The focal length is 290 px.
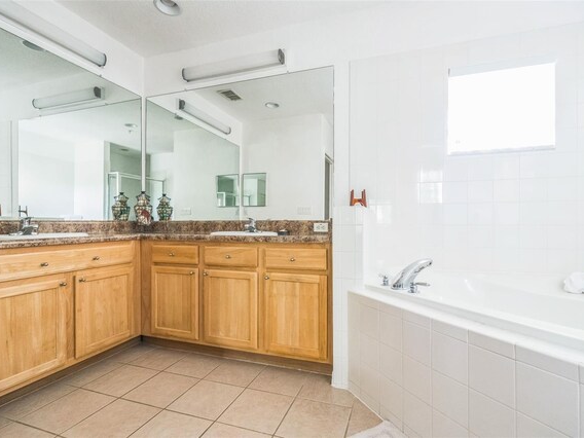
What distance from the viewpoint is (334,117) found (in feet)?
7.24

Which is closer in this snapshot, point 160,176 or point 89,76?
point 89,76

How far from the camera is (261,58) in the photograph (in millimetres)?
2346

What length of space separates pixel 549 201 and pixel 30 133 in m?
3.48

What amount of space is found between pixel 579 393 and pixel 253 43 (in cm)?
282

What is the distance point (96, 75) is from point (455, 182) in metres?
2.93

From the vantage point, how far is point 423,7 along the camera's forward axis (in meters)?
2.00

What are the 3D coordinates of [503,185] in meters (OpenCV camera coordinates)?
(1.38, -0.22, 1.85)

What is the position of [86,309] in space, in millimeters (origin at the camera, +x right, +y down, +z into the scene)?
(-1324, 589, 1945)

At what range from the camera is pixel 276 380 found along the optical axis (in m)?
1.86

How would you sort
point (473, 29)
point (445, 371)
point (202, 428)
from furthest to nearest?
point (473, 29) > point (202, 428) > point (445, 371)

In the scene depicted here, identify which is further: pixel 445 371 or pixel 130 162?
pixel 130 162

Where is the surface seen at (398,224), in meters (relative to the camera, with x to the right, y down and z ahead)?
(0.77, 0.04, 2.08)

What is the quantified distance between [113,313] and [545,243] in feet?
9.60

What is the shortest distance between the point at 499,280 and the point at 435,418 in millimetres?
1032

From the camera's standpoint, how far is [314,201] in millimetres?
2315

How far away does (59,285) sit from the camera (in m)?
1.79

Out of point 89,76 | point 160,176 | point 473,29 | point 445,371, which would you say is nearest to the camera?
point 445,371

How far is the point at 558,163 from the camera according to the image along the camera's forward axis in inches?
68.7

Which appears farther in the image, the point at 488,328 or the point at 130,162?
the point at 130,162

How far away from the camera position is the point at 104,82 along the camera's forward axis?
2544 mm

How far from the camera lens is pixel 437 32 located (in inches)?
78.1

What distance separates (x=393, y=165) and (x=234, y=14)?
1.66 m
